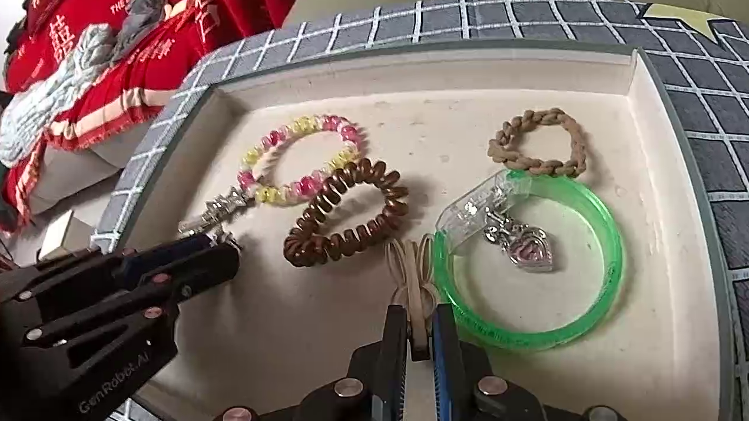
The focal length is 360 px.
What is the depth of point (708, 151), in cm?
15.0
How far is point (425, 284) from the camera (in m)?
0.14
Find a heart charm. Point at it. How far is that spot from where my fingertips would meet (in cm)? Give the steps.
Where the fingertips would meet: at (418, 325), depth ≈ 12.9 cm
Heart charm: at (508, 229), depth ≈ 14.2 cm
Ahead = object depth - fingertip depth = 14.2 - 12.9 = 1.3 cm
Right of the fingertips ≈ 3.6 cm
Down from the fingertips ≈ -3.5 cm
Total distance = √(ahead² + right² + down²) = √(1.3² + 3.6² + (-3.5)²) = 5.2 cm
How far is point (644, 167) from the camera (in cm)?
15.2
